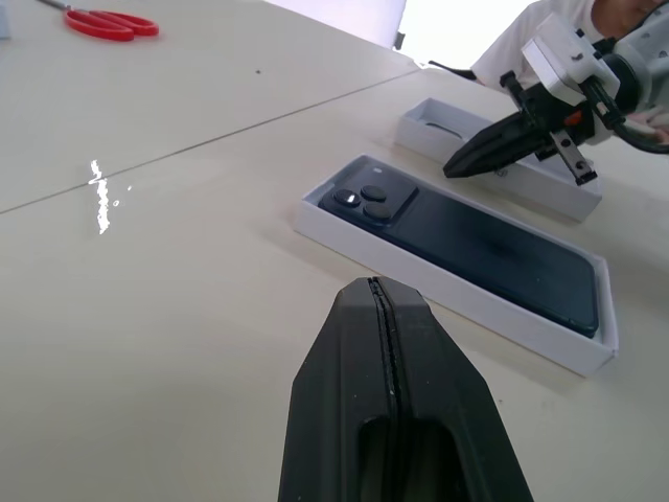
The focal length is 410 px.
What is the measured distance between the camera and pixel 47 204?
20.2 cm

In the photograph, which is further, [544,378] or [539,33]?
[539,33]

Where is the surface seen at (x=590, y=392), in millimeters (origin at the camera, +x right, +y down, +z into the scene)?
(122, 67, 196)

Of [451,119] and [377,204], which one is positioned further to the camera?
[451,119]

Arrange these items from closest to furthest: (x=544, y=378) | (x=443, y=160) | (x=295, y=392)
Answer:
(x=295, y=392) < (x=544, y=378) < (x=443, y=160)

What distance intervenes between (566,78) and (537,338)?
0.163 m

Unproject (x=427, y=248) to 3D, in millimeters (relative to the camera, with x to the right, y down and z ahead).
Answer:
(48, -3, 219)

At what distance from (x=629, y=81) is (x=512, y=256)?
0.142 metres

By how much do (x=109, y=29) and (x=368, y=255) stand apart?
376 millimetres

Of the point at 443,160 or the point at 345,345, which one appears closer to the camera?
the point at 345,345

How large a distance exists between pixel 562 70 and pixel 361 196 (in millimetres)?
149

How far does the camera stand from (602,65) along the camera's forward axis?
249 mm

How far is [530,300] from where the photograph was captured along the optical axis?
20.4 centimetres

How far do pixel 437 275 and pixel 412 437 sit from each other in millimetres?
158

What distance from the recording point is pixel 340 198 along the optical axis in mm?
230

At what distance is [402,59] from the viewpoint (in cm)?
68.9

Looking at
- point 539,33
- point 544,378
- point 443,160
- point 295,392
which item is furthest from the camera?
point 443,160

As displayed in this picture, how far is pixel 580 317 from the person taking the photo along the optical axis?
0.203 metres

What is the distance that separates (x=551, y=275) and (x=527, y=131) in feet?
0.410

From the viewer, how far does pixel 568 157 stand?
0.290 m

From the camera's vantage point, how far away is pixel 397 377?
0.204 feet

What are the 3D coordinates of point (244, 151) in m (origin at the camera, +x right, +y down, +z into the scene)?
(-0.064, -0.072, 0.289)

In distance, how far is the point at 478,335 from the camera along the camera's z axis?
0.685ft
